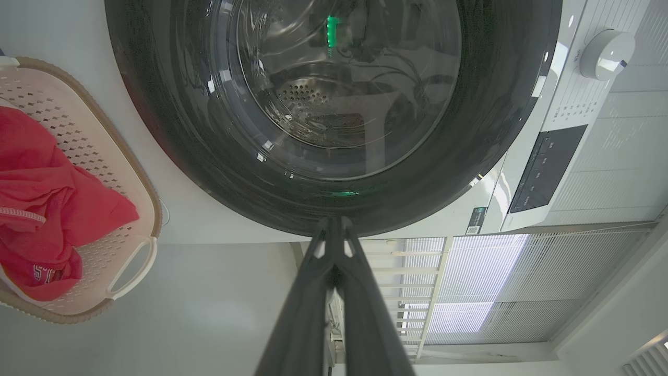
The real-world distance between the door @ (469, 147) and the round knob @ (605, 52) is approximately 19.5 centimeters.
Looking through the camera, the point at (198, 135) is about 34.1 centimeters away.
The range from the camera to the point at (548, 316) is 212.3 centimeters.
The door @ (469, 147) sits 33.3 centimeters from the camera.
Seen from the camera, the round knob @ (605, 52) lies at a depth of 28.9 centimeters.
